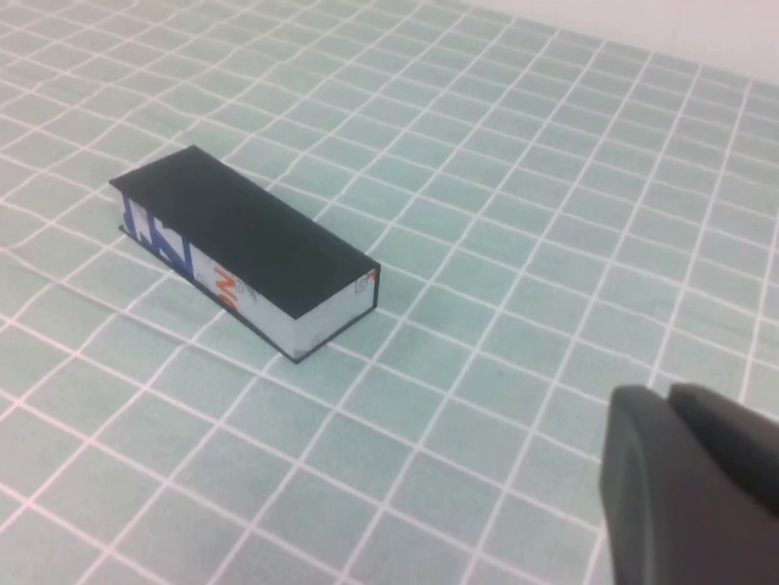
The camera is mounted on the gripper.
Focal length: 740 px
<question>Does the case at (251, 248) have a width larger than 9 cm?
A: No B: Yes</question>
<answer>A</answer>
